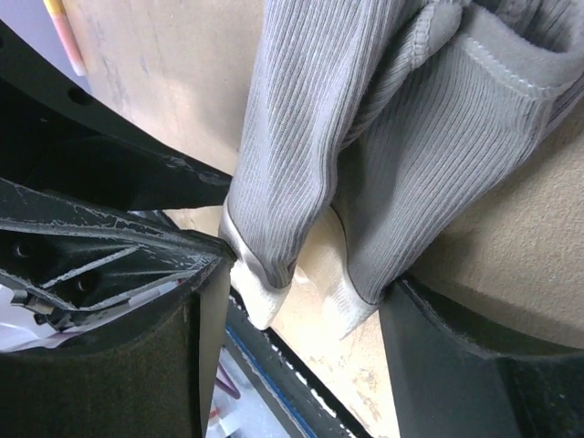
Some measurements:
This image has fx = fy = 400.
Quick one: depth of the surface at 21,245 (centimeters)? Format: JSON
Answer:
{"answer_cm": 15.4}
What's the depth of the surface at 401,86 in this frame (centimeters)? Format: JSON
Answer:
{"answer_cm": 8.7}
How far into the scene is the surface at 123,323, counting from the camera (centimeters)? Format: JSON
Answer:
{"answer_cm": 8.7}
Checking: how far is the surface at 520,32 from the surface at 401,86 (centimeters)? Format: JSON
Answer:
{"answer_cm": 2.5}
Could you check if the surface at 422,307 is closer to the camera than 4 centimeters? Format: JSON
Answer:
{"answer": false}
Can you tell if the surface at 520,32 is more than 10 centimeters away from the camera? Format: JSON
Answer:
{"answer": false}
